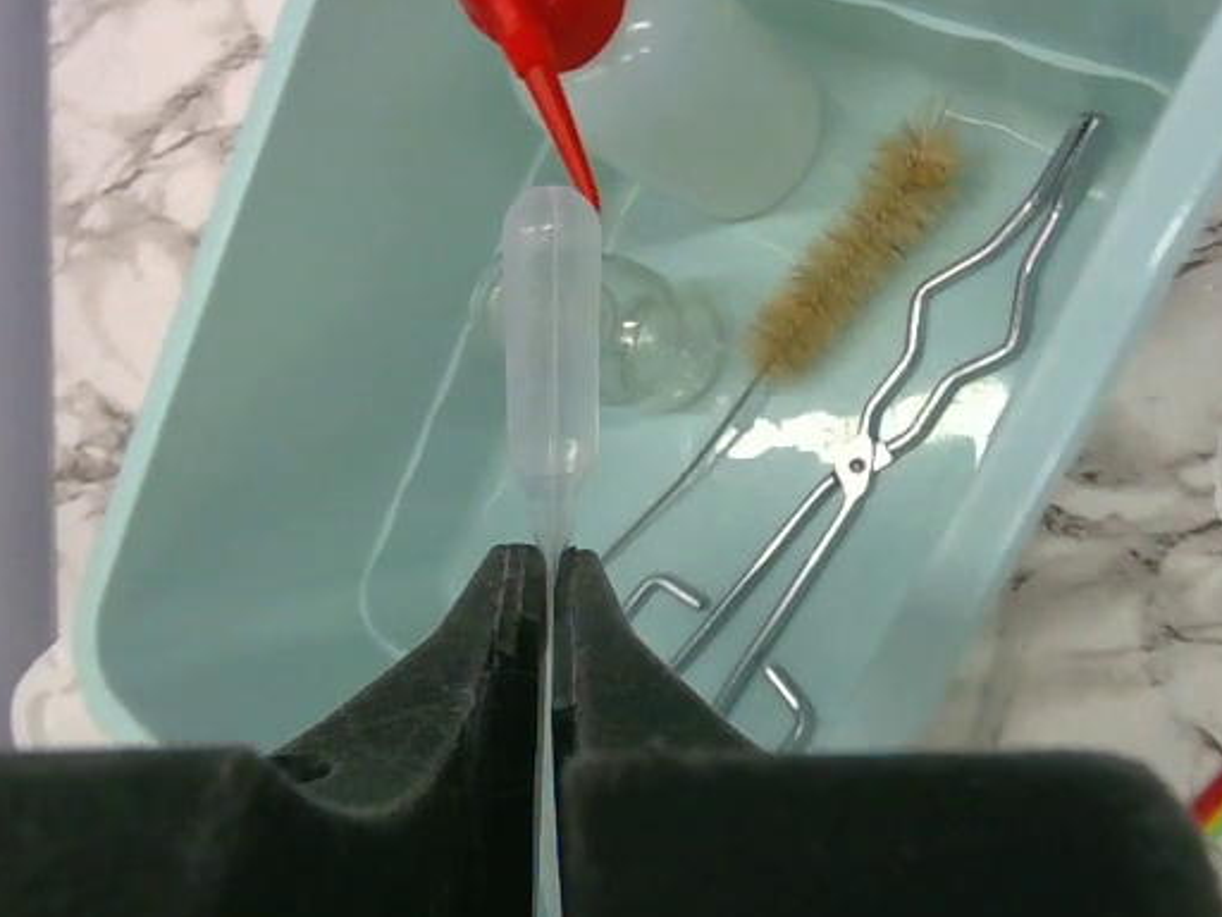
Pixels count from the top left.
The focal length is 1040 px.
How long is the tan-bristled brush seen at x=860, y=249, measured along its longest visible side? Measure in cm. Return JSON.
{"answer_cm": 9.0}
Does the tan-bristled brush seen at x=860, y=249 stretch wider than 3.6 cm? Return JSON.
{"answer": false}
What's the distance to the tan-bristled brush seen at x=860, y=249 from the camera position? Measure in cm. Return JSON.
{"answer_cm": 31.8}
